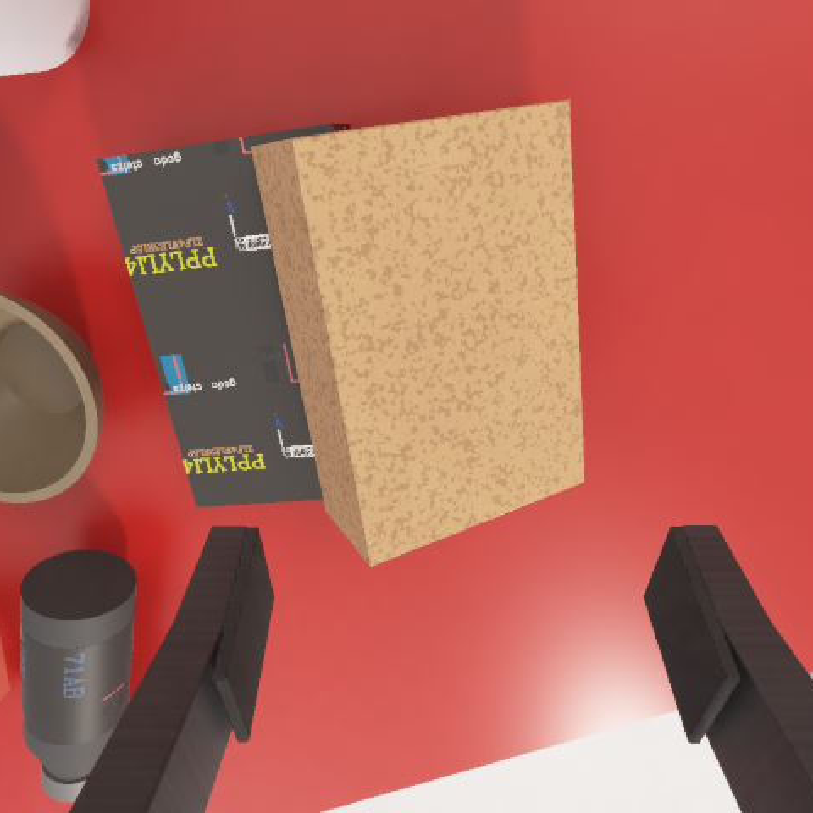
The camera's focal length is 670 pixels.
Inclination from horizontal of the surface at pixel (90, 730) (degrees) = 44
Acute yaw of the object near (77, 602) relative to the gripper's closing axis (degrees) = 77
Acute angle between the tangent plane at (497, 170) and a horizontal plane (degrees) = 32
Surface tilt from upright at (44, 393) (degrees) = 90
